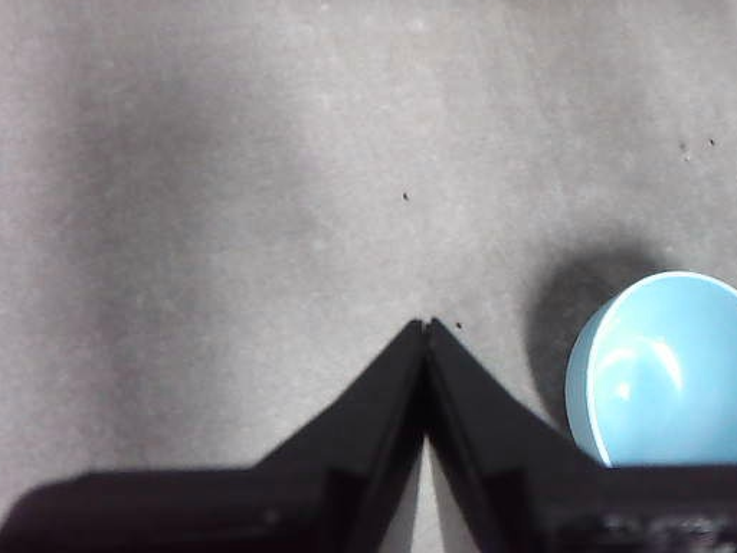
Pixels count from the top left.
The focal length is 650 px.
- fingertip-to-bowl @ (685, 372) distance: 11.4 in
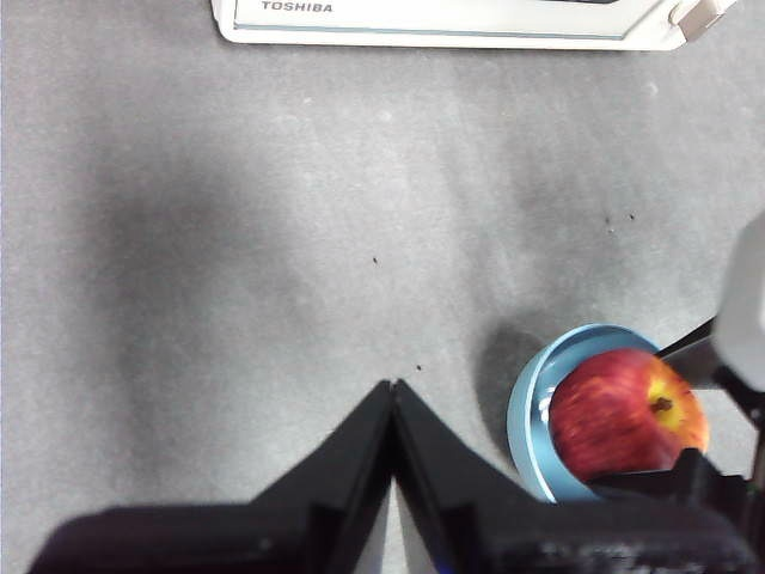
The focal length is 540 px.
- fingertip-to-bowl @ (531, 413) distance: 8.9 in
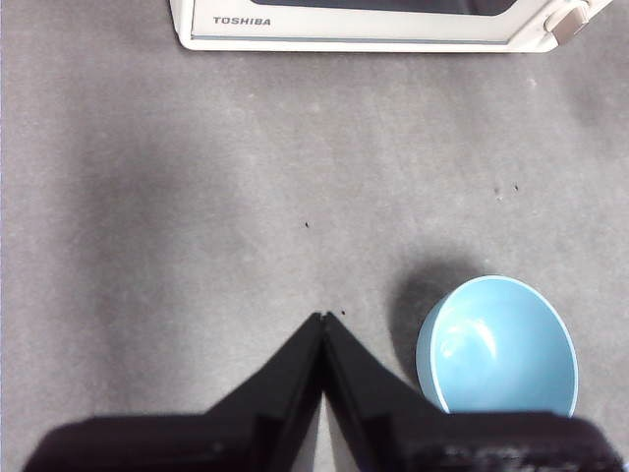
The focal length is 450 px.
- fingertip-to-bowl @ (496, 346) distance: 11.4 in
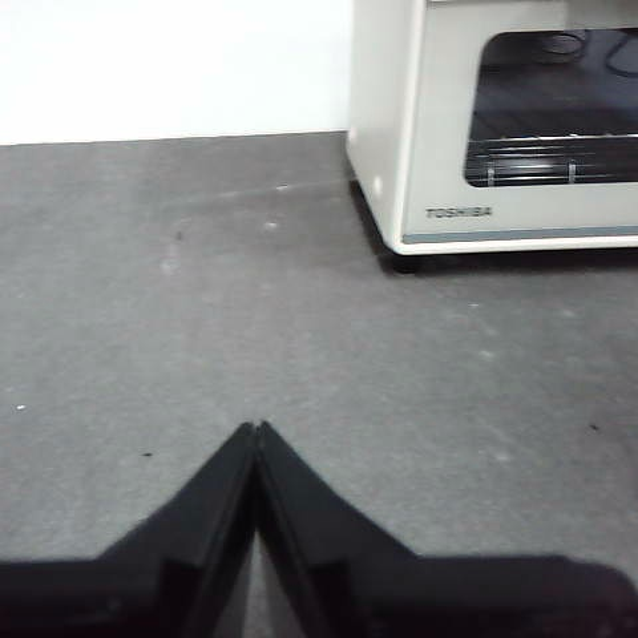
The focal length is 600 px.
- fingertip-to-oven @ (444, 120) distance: 11.5 in
